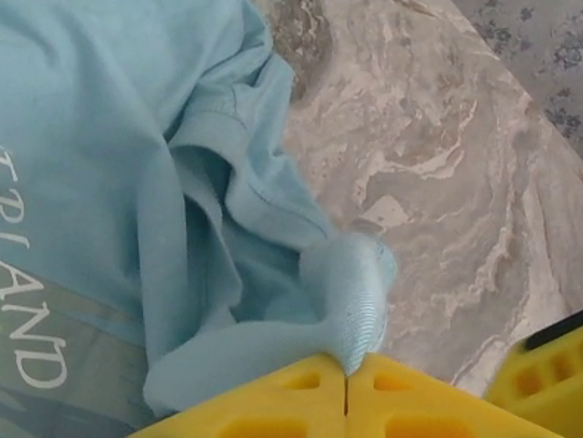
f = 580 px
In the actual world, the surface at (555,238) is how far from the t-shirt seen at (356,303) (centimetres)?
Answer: 39.3 centimeters
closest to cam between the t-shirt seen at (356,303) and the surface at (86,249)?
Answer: The t-shirt seen at (356,303)
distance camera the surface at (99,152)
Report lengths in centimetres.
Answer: 22.2 centimeters
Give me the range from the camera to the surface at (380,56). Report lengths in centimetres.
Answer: 38.5 centimeters
